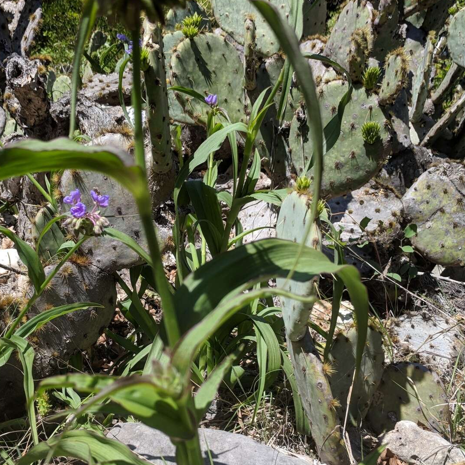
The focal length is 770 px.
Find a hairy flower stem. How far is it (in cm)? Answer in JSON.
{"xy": [145, 203], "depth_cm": 39.6}
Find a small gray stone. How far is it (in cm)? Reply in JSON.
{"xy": [225, 462], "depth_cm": 81.3}
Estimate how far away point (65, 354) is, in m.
0.95
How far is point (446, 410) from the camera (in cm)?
92.6
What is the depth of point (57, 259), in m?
0.92
